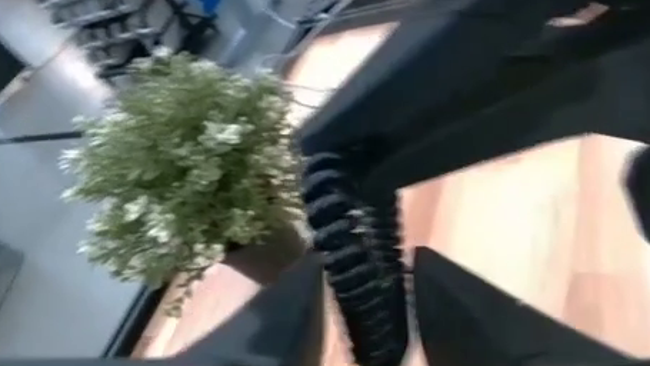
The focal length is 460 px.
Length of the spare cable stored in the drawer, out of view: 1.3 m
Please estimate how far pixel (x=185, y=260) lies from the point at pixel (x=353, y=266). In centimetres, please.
27.6 cm.
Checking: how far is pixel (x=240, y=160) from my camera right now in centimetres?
33.2 cm.
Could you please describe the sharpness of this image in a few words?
Blurry, with visible motion blur
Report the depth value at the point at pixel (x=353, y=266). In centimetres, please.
8.2 cm.
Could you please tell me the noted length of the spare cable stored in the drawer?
The spare cable's noted length is 1.3 m.
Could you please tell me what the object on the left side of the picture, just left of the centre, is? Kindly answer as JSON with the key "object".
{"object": "potted plant"}
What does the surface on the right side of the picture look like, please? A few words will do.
Light wood-look surface
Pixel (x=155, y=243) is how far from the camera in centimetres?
32.6 cm.
